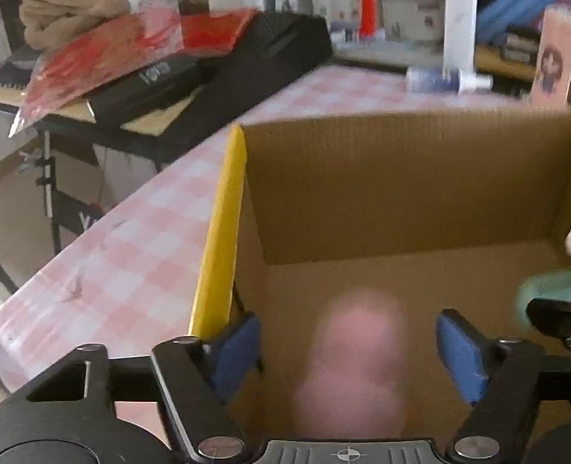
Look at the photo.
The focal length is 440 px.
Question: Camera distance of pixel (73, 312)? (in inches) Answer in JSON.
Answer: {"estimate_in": 12.3}

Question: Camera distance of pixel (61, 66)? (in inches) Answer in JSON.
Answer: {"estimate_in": 28.1}

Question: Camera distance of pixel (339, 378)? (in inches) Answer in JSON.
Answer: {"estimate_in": 9.8}

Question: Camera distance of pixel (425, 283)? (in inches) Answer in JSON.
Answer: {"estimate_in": 11.5}

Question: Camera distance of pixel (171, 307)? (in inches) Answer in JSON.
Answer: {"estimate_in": 12.0}

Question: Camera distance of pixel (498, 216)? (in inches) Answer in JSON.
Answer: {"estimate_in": 11.4}

